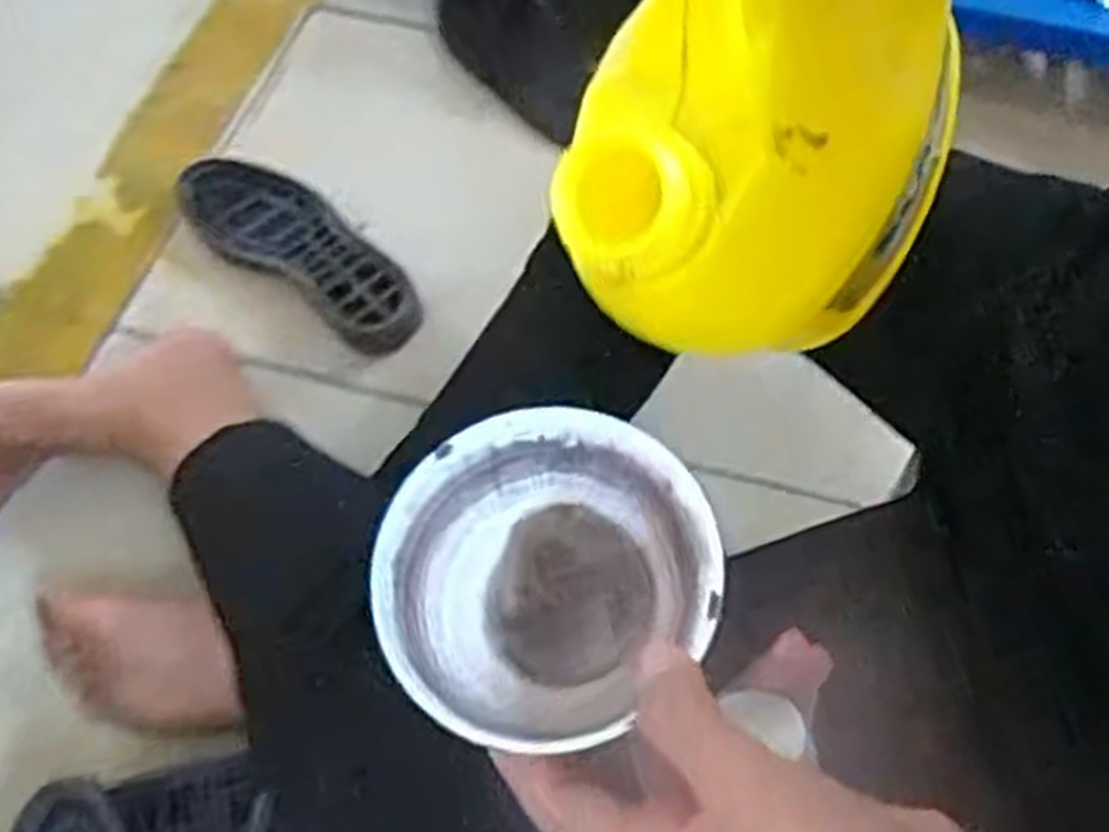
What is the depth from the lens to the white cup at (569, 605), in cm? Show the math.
Edges: (370, 583), (725, 583)
Actual size across the view ≈ 12.4 cm
Size in pixels = 725 - 370 = 355 px
Focal length ≈ 1070 px
Distance = focal length × actual size / size in pixels = 1070 × 12.4 / 355 = 37.4 cm
